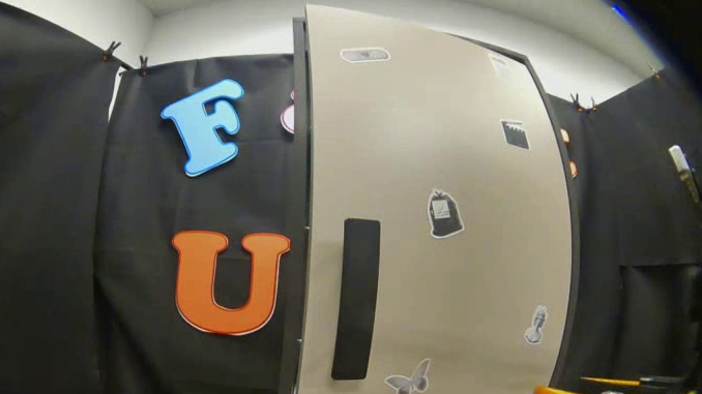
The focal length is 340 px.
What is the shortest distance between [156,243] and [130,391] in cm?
49.6

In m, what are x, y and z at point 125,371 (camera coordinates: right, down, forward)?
(-0.591, 0.527, 0.618)

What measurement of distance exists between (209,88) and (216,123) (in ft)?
0.531

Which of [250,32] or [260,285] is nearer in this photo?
[260,285]

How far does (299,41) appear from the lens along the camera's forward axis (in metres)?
0.422

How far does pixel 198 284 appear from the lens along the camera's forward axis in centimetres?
71.2

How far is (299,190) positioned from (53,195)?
0.690 meters

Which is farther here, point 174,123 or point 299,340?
point 174,123

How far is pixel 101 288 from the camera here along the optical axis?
657mm

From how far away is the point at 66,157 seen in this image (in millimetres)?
627

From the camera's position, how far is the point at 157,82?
0.919 meters

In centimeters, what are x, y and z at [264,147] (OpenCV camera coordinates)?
(-22.5, -15.8, 87.6)

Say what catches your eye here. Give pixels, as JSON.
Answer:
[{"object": "cabinet door", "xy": [428, 285]}]

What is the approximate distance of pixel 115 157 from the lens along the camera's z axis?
787mm

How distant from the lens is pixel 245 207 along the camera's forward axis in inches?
31.81

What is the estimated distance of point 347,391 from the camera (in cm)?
29.6

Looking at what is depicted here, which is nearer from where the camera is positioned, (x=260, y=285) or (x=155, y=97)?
(x=260, y=285)

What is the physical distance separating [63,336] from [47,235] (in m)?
0.305
